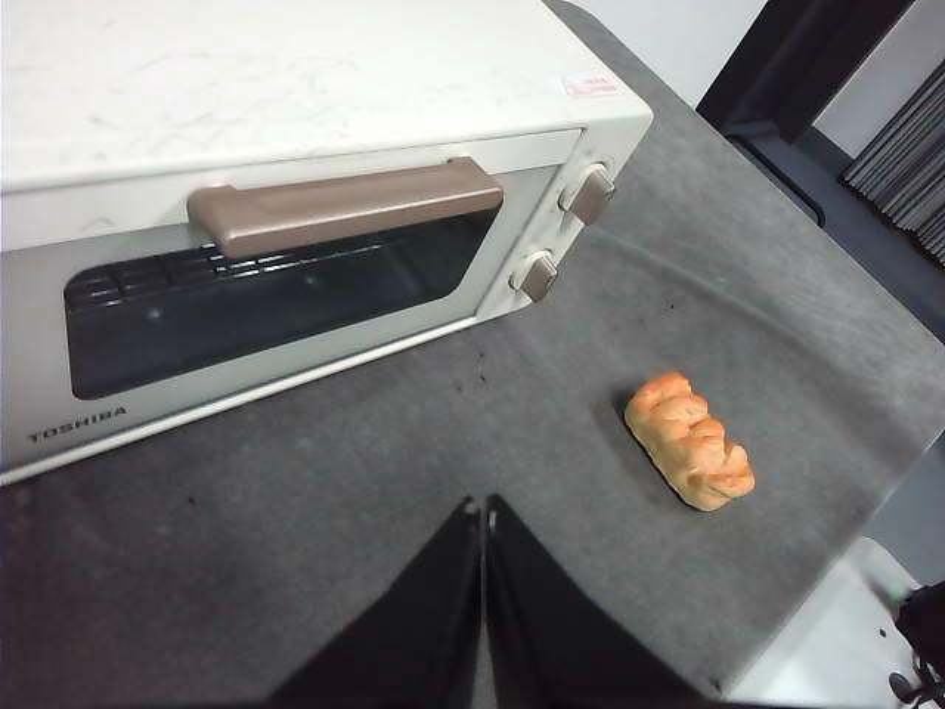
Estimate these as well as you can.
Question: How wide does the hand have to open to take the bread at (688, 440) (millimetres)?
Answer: 60 millimetres

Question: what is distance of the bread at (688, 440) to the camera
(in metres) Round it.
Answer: 0.49 metres

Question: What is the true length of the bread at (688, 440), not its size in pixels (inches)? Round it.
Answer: 4 inches

